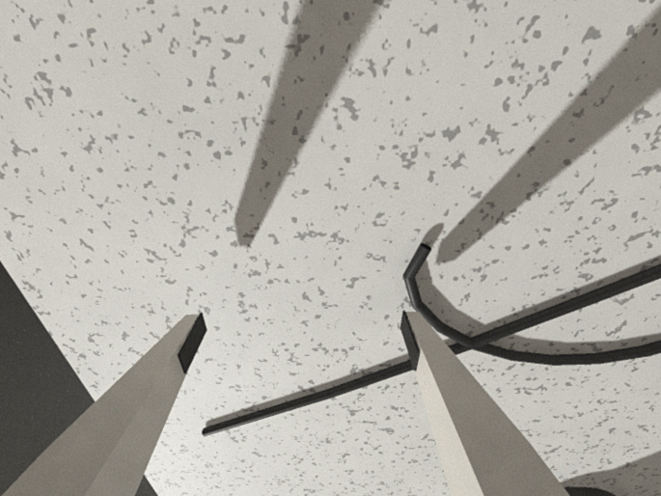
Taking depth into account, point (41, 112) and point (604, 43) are 193mm apart.
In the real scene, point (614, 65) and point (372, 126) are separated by 78mm, point to point.
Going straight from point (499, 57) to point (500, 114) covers 17mm.
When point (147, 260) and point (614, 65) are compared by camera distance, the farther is point (147, 260).
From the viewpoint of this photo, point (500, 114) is 101mm away.
